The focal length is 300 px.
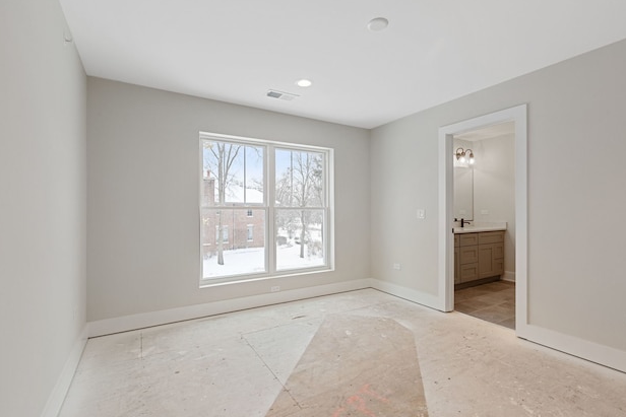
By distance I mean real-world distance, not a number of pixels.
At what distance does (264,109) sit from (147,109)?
142cm

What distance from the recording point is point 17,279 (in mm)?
1417

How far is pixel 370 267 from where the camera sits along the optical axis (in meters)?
5.16

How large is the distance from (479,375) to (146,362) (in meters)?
2.72

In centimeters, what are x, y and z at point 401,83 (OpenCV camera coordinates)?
(97, -136, 334)

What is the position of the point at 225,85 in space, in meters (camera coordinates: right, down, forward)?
(-0.98, -1.37, 3.41)

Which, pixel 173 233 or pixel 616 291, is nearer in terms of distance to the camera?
pixel 616 291

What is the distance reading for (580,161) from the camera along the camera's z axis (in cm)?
268

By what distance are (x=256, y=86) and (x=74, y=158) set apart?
1.88m

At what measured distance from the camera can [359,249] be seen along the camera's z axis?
5061 mm

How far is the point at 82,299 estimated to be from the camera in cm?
293

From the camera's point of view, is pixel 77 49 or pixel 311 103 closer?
pixel 77 49

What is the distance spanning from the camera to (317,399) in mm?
2074

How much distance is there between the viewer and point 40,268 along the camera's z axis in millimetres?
1713

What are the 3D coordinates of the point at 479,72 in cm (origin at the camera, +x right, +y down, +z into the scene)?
(166, -136, 305)

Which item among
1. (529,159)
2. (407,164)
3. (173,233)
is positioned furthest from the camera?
(407,164)

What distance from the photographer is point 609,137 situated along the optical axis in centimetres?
252

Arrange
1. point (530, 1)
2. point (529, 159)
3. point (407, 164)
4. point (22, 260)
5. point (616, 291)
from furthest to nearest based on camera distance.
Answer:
point (407, 164), point (529, 159), point (616, 291), point (530, 1), point (22, 260)

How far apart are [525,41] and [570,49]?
18.5 inches

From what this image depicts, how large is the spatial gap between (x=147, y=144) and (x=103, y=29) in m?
1.25

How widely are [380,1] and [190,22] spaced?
4.57 ft

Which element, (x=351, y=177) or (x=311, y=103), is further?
(x=351, y=177)

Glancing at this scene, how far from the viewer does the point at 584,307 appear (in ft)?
8.66
